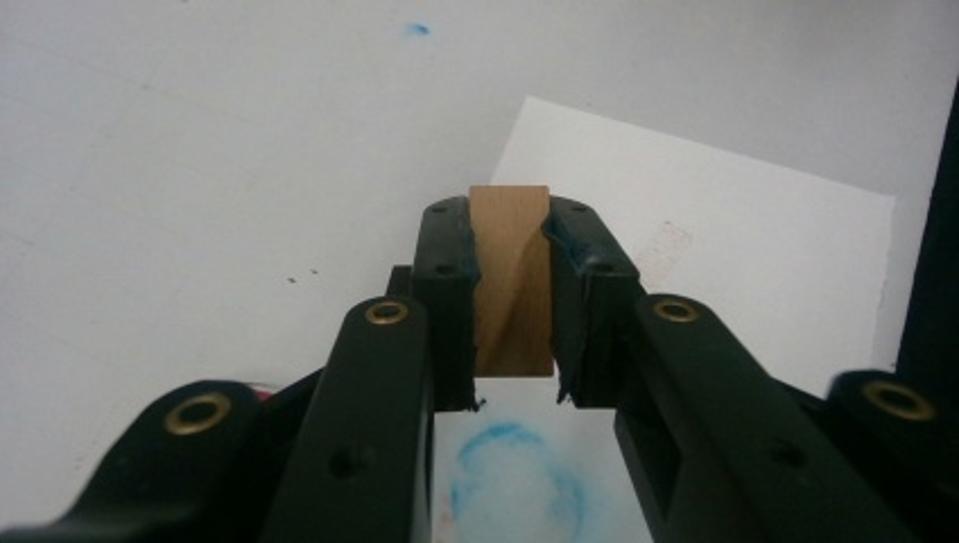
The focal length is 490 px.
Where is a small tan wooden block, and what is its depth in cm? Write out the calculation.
Location: (507, 209)
Opposite edges: (509, 185), (514, 373)
Size in the image = √((514 − 509)² + (373 − 185)²) = 188 px
Real size ≈ 3.8 cm
Distance = focal length × real size ÷ size in the image = 490 × 3.8 ÷ 188 = 9.9 cm
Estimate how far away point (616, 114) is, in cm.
20.9
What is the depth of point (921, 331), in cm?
17.2
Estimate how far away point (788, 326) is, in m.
0.176
